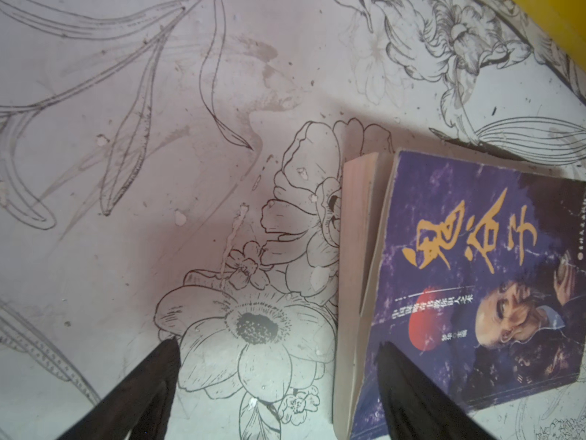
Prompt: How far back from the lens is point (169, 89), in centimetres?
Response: approximately 11.0cm

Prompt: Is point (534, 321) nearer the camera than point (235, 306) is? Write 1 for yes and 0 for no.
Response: 0

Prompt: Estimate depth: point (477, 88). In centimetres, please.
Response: approximately 18.2cm

